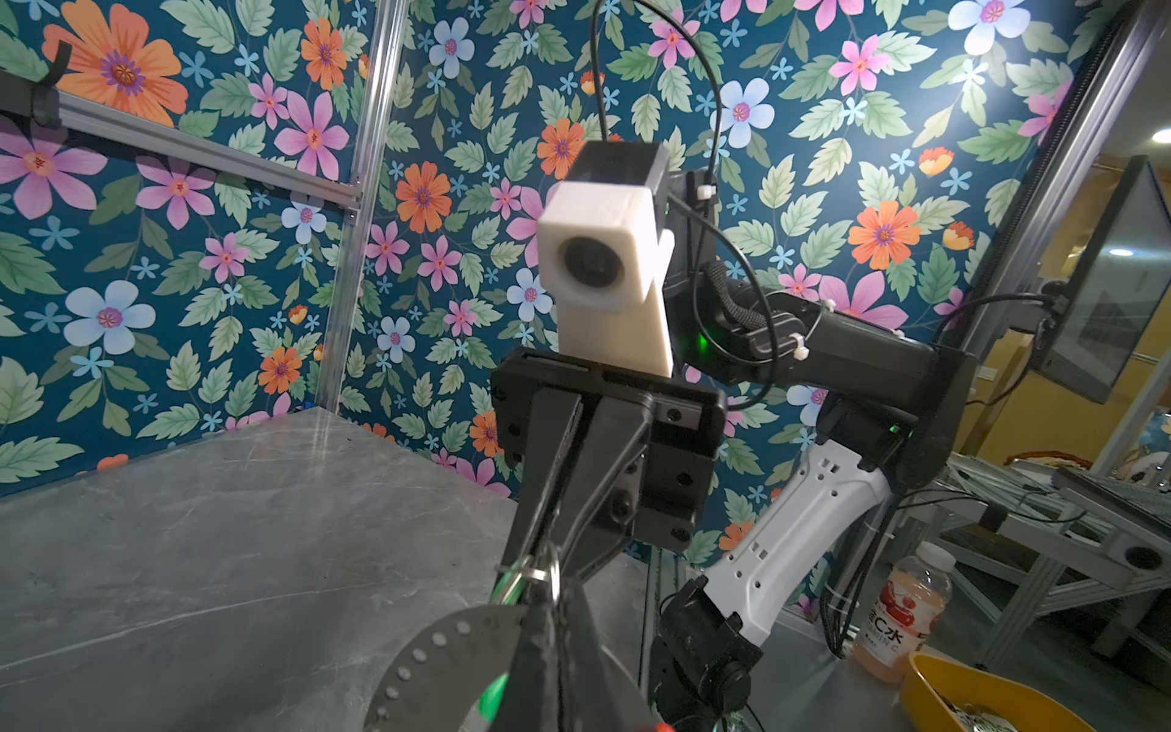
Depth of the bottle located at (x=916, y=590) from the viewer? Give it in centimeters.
57.1 centimeters
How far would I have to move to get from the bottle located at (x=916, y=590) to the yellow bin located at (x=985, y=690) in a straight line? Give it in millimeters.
167 millimeters
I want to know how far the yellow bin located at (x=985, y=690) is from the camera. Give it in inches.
22.7 inches
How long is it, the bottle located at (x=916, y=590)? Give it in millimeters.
198 millimeters
